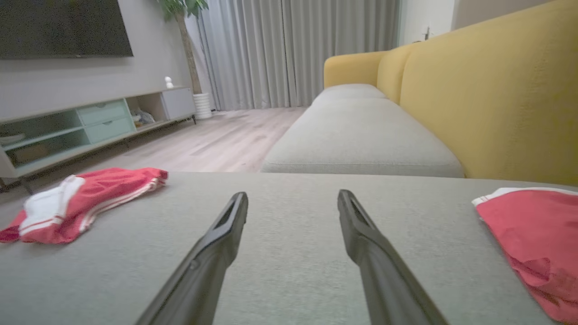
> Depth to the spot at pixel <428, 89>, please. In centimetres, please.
92.0 centimetres
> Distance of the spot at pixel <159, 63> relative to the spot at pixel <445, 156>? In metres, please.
3.402 metres
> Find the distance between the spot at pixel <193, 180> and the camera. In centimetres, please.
47.8 centimetres
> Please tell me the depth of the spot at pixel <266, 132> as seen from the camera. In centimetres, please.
236.7 centimetres
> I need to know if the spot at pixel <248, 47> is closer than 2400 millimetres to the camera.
no
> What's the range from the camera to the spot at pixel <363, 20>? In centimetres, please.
304.0 centimetres
